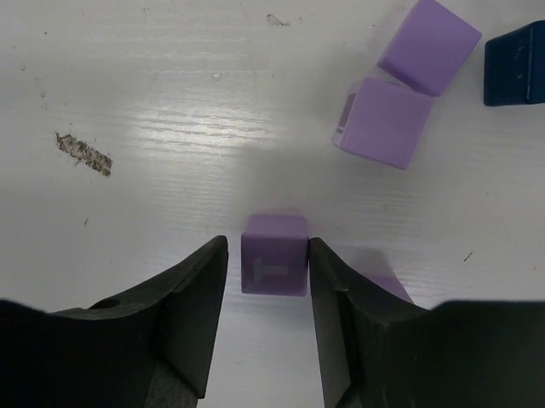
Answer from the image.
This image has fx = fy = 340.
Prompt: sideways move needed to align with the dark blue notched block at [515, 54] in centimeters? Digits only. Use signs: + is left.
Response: -9.9

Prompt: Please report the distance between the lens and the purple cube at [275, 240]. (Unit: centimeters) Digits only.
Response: 14.3

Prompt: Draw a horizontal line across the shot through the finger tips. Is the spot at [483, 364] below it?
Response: yes

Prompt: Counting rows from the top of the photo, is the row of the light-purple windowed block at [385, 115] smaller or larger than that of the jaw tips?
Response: smaller

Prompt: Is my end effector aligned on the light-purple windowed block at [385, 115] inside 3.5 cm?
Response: no

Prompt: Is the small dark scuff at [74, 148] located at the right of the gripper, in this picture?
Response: no

